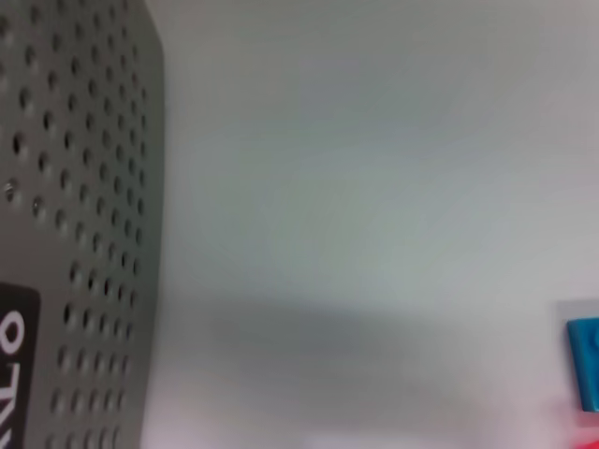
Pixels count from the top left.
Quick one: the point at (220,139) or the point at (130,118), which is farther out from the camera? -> the point at (220,139)
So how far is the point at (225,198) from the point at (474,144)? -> roughly 10.0 centimeters
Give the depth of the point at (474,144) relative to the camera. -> roughly 22.5 centimeters
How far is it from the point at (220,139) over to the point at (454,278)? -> roughly 10.6 centimeters
